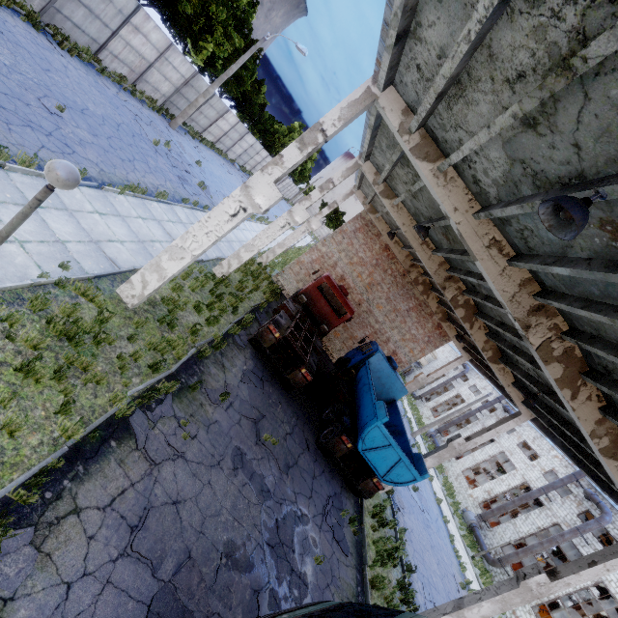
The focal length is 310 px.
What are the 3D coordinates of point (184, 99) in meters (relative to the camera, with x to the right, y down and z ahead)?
(-9.19, -15.48, 22.88)

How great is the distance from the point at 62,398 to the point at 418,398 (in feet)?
171

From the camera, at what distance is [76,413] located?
541 cm

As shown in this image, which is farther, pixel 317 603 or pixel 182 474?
pixel 182 474

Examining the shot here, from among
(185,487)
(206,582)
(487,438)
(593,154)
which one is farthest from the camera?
(487,438)

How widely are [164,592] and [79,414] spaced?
10.6 ft

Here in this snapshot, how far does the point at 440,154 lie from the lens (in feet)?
21.3

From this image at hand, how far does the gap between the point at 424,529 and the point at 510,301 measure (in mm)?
17097

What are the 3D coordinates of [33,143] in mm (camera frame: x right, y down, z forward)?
(-7618, -4576, 8539)

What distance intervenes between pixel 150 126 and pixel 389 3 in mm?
17998

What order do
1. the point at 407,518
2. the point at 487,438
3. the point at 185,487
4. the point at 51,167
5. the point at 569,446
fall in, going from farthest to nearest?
the point at 407,518 → the point at 487,438 → the point at 569,446 → the point at 185,487 → the point at 51,167

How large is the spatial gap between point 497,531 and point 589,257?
3332 centimetres

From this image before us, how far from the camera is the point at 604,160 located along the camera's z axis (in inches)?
134

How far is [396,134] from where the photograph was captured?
261 inches

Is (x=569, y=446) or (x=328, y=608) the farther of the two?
(x=569, y=446)

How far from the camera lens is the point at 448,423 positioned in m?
41.2

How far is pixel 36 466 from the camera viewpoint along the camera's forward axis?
4.39m

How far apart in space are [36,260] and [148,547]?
5995 millimetres

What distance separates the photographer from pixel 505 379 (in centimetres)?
1339

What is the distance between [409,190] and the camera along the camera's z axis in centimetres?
930

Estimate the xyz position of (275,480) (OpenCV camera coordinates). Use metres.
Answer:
(-0.97, 4.99, 8.99)

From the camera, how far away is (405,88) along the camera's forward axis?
603 cm
